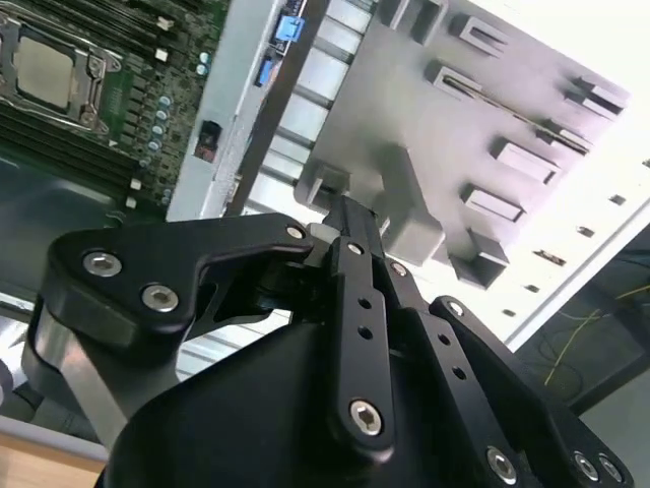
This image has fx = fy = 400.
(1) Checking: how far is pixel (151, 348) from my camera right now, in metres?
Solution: 0.071 m
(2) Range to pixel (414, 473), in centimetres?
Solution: 6.7 cm
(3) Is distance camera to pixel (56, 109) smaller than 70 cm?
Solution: Yes
